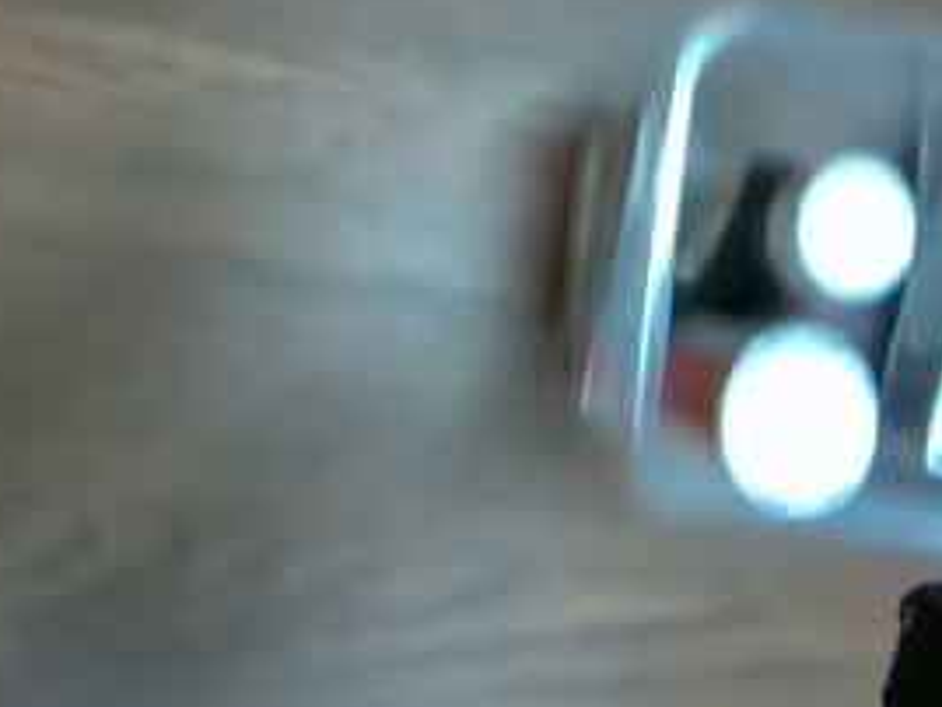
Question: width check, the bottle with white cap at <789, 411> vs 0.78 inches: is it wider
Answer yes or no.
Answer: Yes.

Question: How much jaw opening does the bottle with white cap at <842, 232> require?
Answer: 1.3 inches.

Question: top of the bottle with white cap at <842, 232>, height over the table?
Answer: 4.7 inches.

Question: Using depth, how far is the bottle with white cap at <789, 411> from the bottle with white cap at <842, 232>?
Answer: 2.0 inches.

